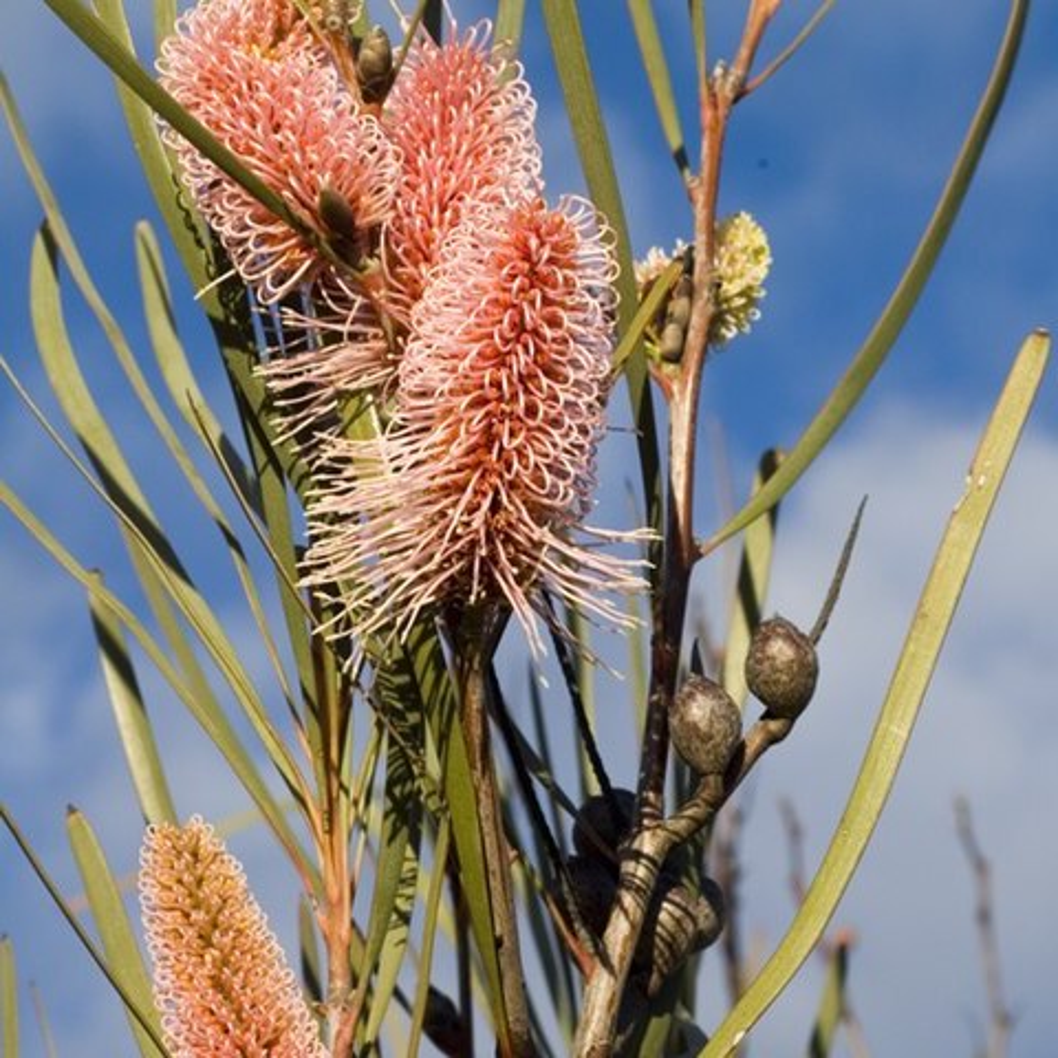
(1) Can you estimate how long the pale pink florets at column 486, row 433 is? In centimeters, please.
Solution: I make the pale pink florets at column 486, row 433 about 7.9 centimeters.
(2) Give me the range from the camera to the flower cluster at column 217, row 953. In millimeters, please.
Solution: 499 millimeters from the camera.
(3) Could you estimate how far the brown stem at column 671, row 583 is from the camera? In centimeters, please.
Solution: It's 52.8 centimeters away.
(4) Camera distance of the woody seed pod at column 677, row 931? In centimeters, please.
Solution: I'd estimate 52.0 centimeters.
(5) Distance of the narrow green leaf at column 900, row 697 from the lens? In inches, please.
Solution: Roughly 19.6 inches from the viewpoint.
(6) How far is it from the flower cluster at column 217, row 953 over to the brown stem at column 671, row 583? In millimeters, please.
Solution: approx 109 millimeters
